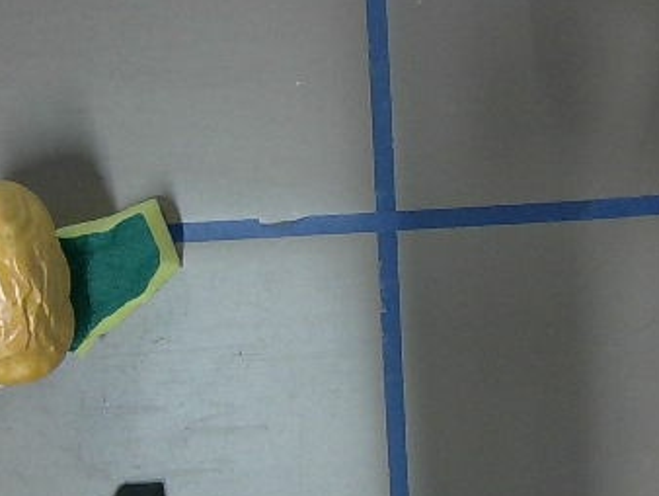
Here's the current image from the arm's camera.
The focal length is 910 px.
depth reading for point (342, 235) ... 457 mm
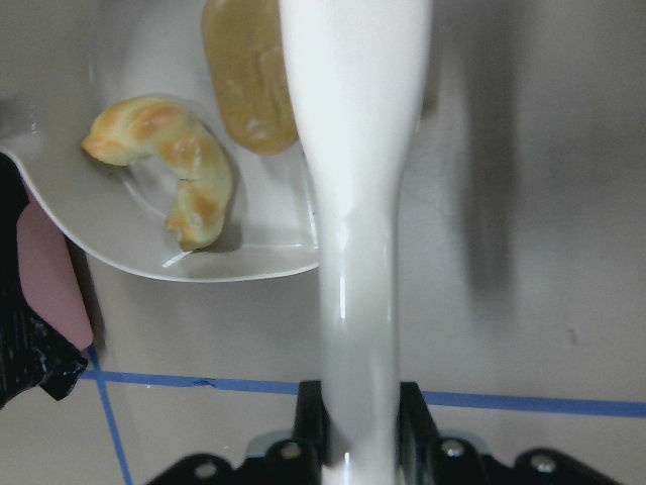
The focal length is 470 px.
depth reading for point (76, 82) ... 301 mm
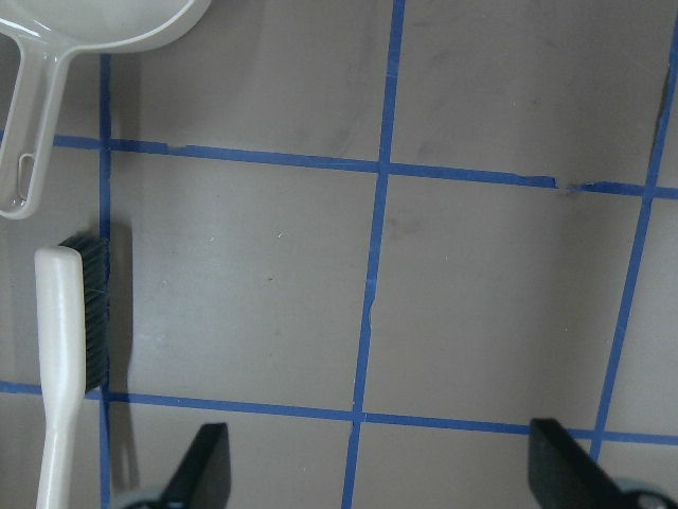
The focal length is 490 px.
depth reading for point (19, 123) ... 347 mm
